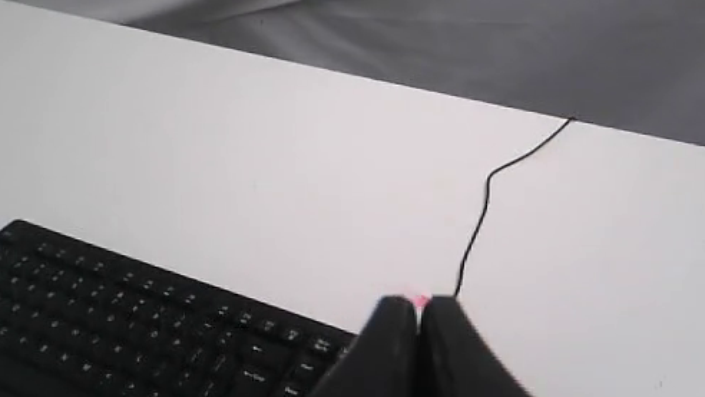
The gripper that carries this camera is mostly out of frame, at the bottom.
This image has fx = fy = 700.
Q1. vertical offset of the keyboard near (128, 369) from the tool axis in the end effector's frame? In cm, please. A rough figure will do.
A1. It's 20 cm down in the gripper's frame.

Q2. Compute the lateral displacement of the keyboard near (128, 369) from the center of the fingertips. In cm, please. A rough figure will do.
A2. Something like 18 cm to the left.

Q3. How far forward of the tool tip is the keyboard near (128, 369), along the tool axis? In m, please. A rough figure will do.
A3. The keyboard near (128, 369): 0.29 m.

